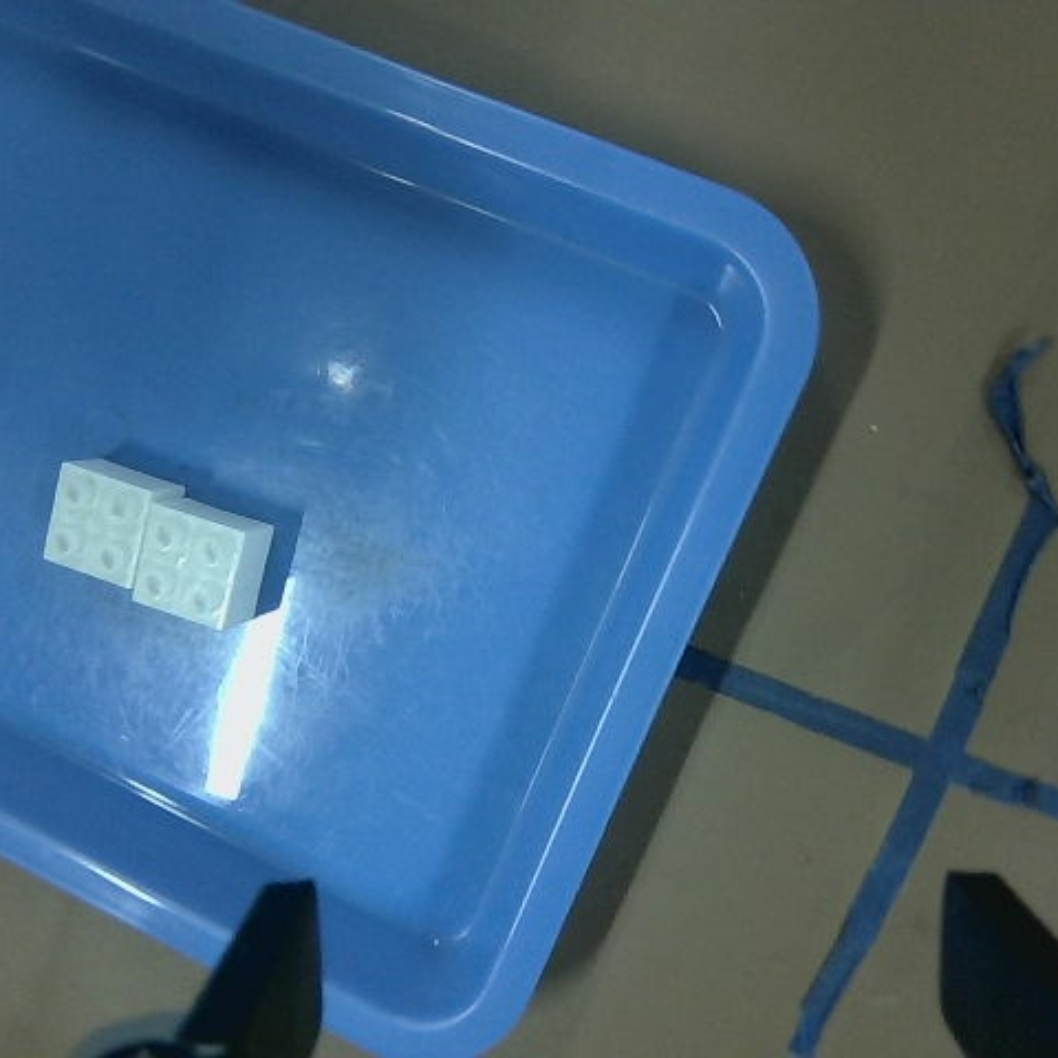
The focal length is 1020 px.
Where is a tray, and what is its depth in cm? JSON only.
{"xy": [721, 510], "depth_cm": 26.4}
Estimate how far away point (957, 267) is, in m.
0.275
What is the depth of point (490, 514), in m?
0.308
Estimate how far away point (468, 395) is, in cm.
30.6
